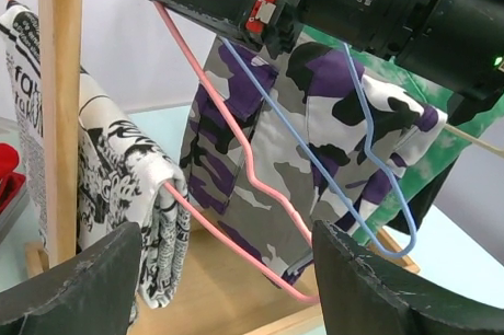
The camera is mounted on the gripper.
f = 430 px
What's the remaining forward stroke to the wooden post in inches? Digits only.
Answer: 5.6
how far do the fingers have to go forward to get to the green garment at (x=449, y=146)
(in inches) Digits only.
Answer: 9.2
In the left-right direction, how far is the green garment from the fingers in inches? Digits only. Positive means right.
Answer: 9.5
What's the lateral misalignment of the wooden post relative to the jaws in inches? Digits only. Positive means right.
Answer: -4.6
